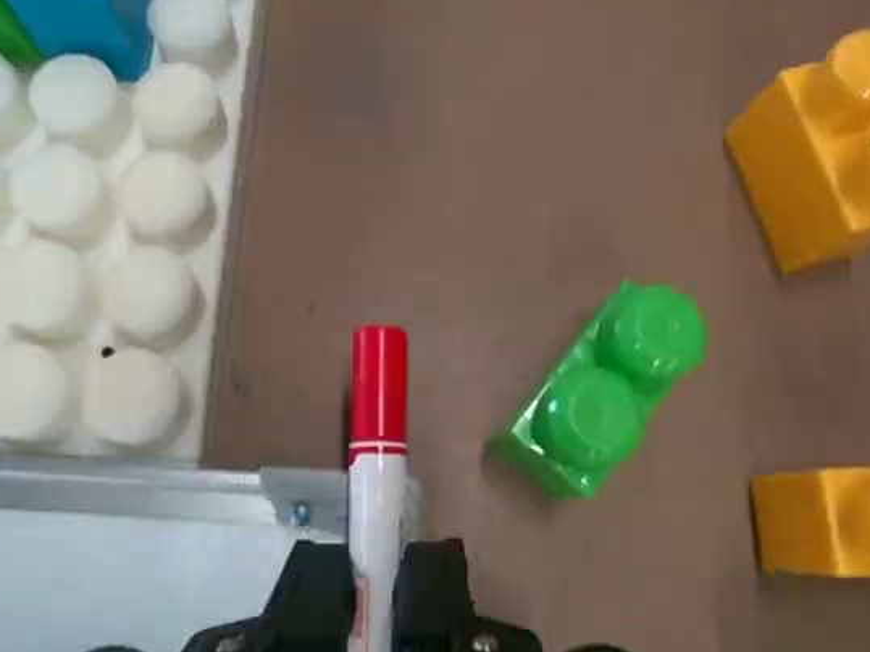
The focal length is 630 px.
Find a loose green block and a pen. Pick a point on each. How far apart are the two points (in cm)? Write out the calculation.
Loose green block: at (602, 396), depth ≈ 16.4 cm
Pen: at (375, 467), depth ≈ 13.4 cm
Difference across the image ≈ 5.9 cm
Depth difference = 16.4 - 13.4 = 3.0 cm
Straight-line distance = √(difference across the image² + depth difference²) = √(5.9² + 3.0²) = 6.6 cm
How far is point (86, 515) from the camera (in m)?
0.175
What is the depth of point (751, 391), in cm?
22.7
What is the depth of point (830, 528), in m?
0.181
